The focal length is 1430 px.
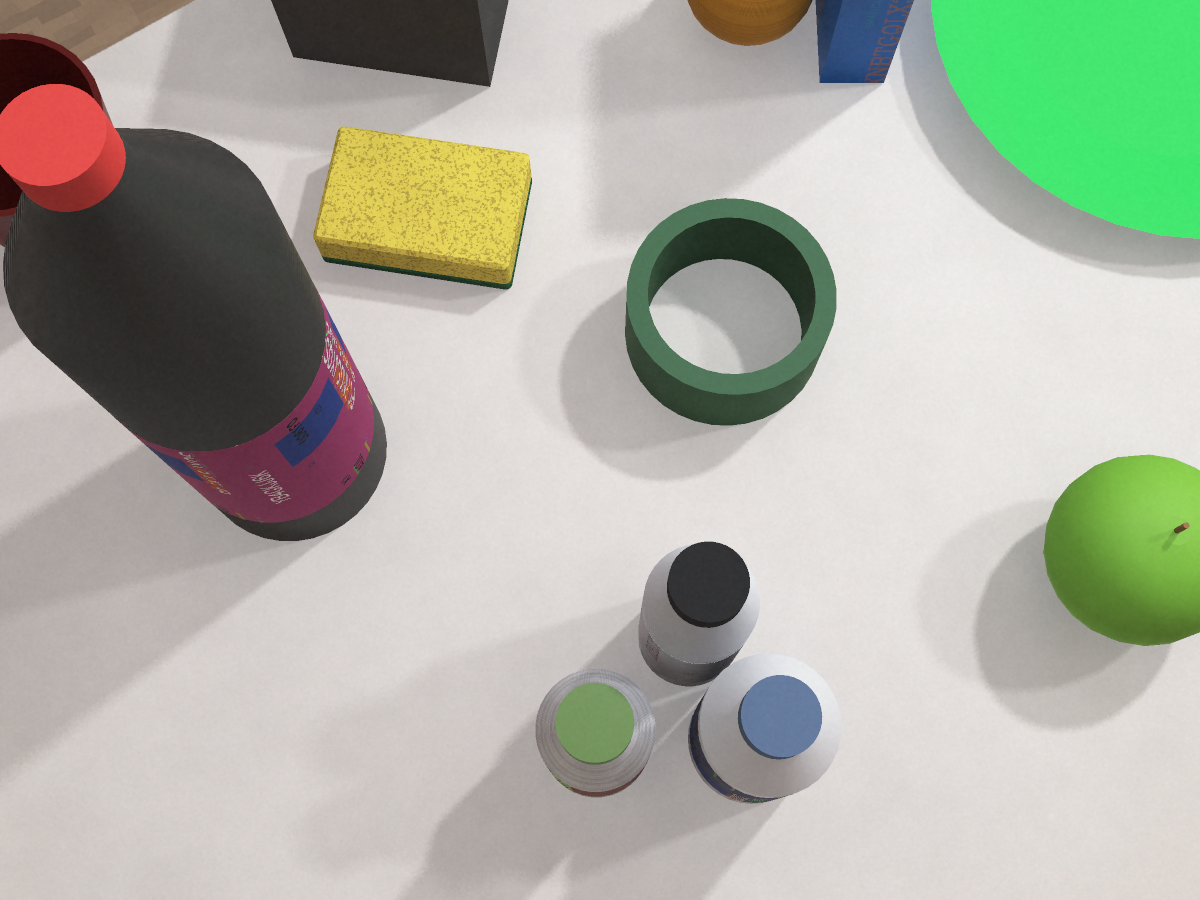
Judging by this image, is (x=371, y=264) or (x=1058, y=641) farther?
(x=371, y=264)

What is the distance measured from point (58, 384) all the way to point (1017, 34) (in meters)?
0.509

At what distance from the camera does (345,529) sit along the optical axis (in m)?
0.669

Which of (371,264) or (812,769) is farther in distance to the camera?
(371,264)

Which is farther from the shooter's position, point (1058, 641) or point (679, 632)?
point (1058, 641)

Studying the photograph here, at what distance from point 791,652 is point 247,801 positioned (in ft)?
0.828

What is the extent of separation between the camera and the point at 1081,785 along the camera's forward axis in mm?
637

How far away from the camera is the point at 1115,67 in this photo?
0.729m

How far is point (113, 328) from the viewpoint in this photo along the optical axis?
0.427 meters

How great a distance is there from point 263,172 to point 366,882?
34.7 centimetres

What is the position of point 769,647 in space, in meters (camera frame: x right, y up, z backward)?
(0.077, -0.090, -0.653)

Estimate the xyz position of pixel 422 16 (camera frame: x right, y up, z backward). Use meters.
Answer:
(-0.084, 0.205, -0.677)

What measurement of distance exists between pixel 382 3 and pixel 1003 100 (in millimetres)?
307

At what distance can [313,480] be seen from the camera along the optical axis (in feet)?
1.947

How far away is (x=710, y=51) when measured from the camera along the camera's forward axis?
0.736m

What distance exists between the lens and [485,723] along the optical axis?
64.5 centimetres

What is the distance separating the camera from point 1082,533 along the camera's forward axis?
60.4cm

